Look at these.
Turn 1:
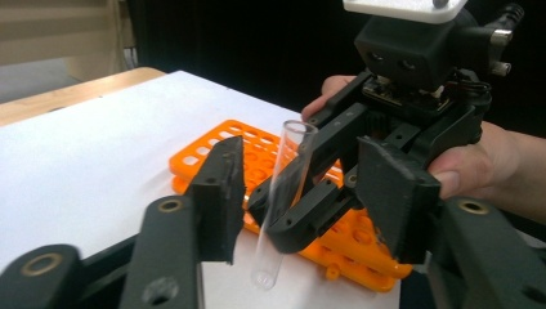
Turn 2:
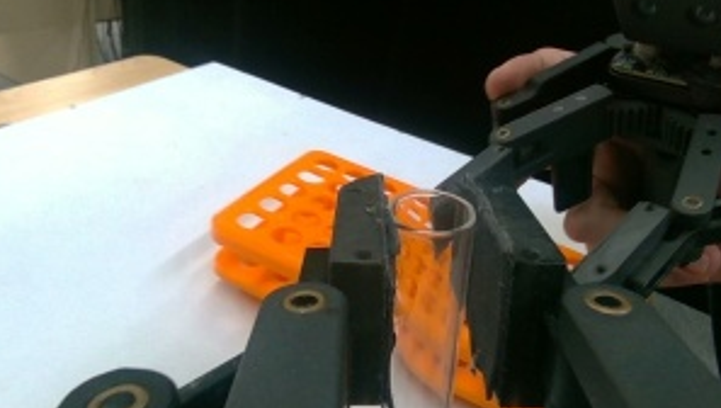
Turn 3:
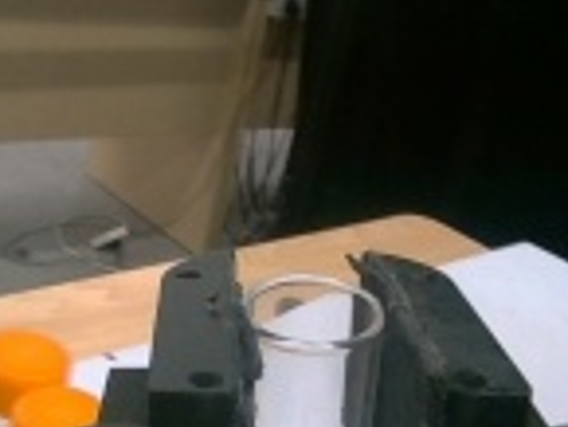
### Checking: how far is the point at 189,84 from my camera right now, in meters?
1.9 metres.

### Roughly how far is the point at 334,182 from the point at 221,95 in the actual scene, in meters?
0.5 metres.

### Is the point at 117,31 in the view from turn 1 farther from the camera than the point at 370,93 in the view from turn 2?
Yes.

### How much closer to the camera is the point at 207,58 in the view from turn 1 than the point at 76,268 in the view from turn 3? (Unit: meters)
0.5 metres.

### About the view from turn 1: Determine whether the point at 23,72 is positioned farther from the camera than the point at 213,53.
Yes.

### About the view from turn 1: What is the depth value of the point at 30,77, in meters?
1.9 metres.

